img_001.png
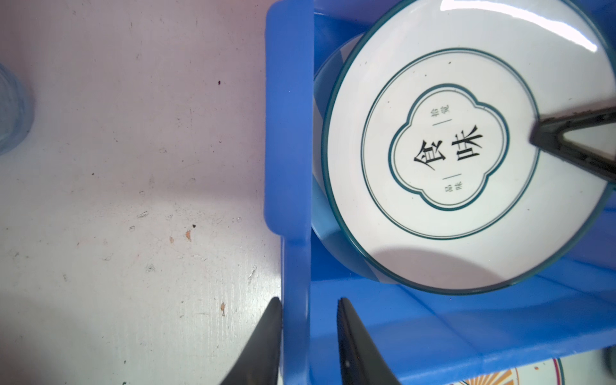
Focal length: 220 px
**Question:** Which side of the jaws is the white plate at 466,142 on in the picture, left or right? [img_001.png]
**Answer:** right

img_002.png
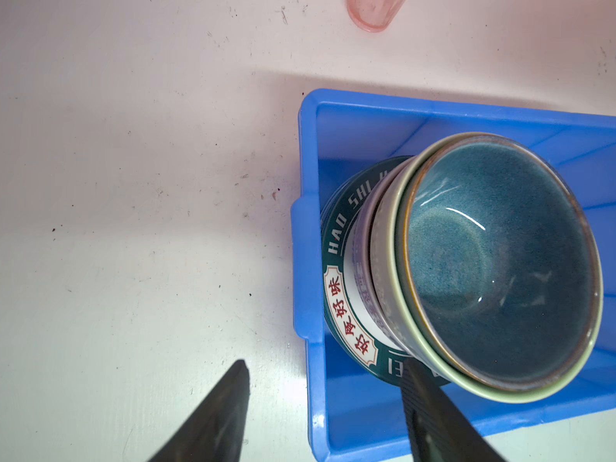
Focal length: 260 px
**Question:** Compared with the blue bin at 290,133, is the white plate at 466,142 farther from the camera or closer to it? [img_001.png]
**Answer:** farther

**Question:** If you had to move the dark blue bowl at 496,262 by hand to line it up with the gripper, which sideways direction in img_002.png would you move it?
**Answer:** left

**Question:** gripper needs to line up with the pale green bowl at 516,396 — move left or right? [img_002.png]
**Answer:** right

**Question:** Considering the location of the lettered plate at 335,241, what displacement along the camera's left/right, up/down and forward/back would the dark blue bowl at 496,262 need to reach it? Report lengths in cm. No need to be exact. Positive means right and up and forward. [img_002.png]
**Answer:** [-13, 1, 2]

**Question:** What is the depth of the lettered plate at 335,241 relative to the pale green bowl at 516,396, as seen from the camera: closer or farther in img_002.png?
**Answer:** farther

